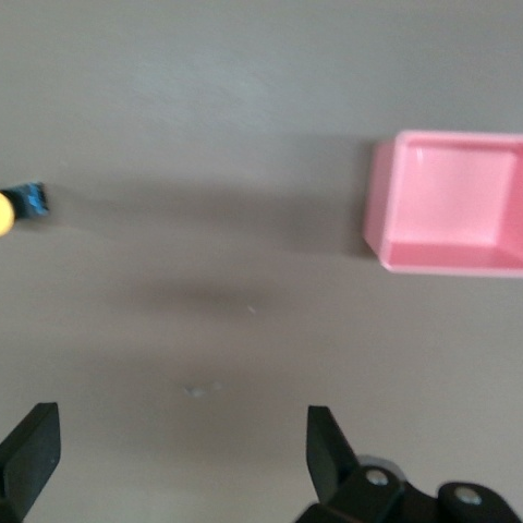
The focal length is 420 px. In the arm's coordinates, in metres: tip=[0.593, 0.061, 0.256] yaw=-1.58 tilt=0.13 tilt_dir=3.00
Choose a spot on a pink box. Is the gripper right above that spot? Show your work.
Pink box: pixel (465, 204)
Where the gripper would land: (206, 259)
Error right in the image ≈ 0.250 m
Error up in the image ≈ 0.052 m
Image right, in the arm's axes = (cos(yaw), sin(yaw)) = (cos(-1.58), sin(-1.58)) = (-0.009, -1.000)
Image up, in the arm's axes = (-sin(yaw), cos(yaw)) = (1.000, -0.009)
Move = error right × image right + error up × image up = 0.250 × (-0.009, -1.000) + 0.052 × (1.000, -0.009) = (0.050, -0.250) m
New position = tip + move = (0.593, 0.061) + (0.050, -0.250) = (0.643, -0.189) m
Length of the move = √(0.050² + (-0.250)²) = 0.255 m
Lined up (within 0.02 m)? 0.255 ≥ 0.02, so no
